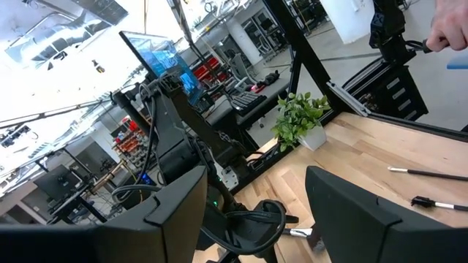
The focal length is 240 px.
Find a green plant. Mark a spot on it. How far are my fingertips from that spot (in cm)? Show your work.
Where the fingertips would meet: pixel (258, 175), depth ≈ 11.0 cm
Green plant: pixel (301, 110), depth ≈ 61.8 cm
Ahead = object depth - fingertip depth = 61.8 - 11.0 = 50.8 cm
Right of the fingertips ≈ 16.1 cm
Down from the fingertips ≈ -8.0 cm
Distance = √(ahead² + right² + down²) = √(50.8² + 16.1² + (-8.0)²) = 53.9 cm
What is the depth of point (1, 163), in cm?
423.9
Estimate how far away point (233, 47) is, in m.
4.840
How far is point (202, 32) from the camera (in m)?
4.671
